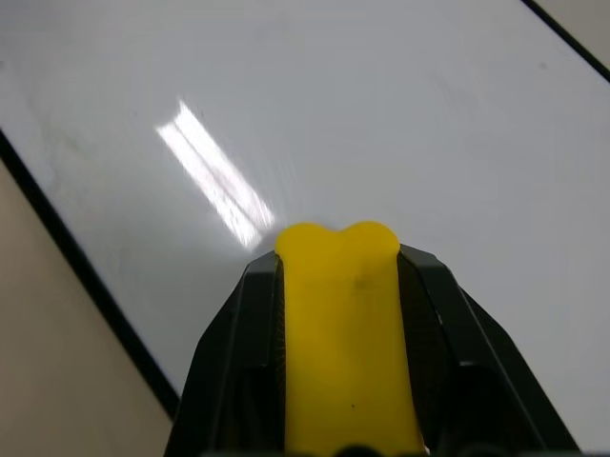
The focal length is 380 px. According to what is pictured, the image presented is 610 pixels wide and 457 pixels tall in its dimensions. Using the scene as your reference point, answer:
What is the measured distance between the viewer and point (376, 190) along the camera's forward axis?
12.4 cm

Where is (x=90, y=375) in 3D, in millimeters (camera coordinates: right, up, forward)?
(-53, -37, 94)

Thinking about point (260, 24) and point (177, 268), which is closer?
point (177, 268)

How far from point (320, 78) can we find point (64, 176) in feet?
0.290

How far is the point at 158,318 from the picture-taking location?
4.00 inches

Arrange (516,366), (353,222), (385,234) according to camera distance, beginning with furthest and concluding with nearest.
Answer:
(353,222)
(385,234)
(516,366)

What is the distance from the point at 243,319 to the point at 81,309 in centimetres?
6.0

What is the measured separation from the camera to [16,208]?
4.10 inches

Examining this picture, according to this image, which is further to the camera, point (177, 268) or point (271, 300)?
point (177, 268)

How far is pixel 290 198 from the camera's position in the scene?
0.390 feet

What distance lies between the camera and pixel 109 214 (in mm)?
108

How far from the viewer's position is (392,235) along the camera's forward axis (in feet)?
0.298

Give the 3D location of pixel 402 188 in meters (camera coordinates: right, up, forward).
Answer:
(0.034, 0.014, 0.126)

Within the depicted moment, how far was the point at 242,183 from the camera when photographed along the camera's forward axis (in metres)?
0.118

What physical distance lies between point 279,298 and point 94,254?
2.45 inches

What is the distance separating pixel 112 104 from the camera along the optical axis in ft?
0.384

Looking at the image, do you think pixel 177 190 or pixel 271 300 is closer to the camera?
pixel 271 300

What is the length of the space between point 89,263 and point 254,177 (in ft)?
0.175

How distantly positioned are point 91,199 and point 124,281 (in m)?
0.026

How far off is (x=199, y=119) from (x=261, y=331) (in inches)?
3.24

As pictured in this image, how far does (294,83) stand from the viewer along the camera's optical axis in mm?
130

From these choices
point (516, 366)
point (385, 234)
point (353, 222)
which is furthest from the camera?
point (353, 222)

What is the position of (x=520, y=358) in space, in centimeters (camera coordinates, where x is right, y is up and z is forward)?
(3.7, -2.2, 6.2)
